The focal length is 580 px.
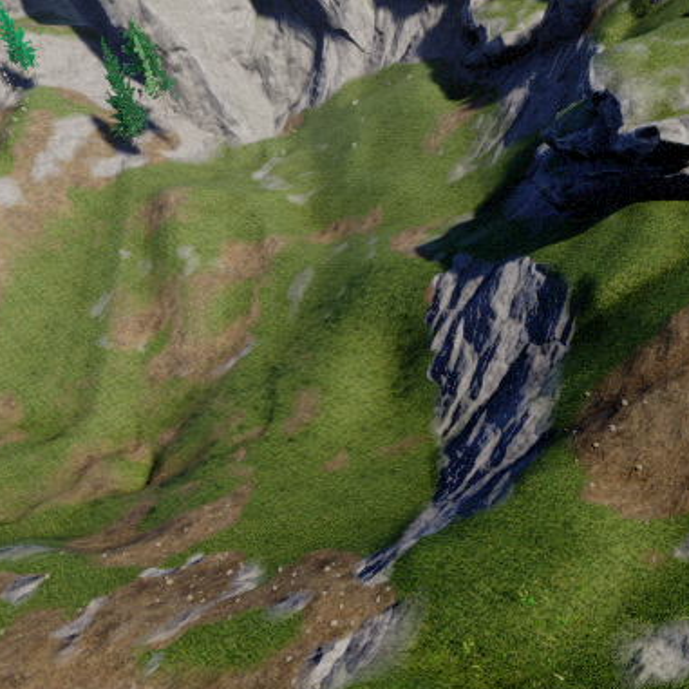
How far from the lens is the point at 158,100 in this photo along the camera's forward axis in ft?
252

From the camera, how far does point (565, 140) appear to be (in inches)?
1359

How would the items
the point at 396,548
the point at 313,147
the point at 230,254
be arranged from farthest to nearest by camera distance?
1. the point at 313,147
2. the point at 230,254
3. the point at 396,548

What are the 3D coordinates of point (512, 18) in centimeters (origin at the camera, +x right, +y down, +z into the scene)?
(1607, -2999, 5850)

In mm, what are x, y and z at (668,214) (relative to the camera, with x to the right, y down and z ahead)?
(17072, -6711, 30505)

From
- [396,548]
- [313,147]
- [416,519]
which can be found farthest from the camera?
[313,147]

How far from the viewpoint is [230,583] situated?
24.8 metres

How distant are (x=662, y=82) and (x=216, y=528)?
1262 inches

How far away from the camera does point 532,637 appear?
16907mm

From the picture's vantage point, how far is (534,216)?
3903 centimetres

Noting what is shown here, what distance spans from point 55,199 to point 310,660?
59.5 metres

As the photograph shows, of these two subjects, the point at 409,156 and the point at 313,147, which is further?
the point at 313,147

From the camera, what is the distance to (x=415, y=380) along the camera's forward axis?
38089 millimetres

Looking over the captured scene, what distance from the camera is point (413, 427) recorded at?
3516cm

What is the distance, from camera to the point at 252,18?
78.2m

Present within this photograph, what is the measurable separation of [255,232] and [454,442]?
113ft

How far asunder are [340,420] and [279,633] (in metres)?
18.2

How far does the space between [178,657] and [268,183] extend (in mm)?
53749

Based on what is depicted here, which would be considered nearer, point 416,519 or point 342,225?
point 416,519

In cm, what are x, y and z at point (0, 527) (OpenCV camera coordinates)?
(-2177, 1181, 3736)

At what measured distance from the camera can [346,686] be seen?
17093mm

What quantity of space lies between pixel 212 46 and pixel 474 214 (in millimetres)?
43828

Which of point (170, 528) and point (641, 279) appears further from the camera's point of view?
point (170, 528)
